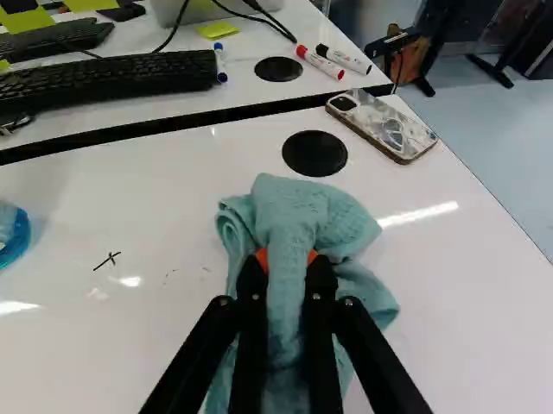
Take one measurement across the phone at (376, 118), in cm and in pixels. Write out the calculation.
Real size ≈ 16.3 cm
Endpoints: (340, 93), (424, 153)
Size in the image = √((424 - 340)² + (153 - 93)²) = 103 px
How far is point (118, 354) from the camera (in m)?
0.165
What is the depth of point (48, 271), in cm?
19.6
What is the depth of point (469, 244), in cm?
22.1
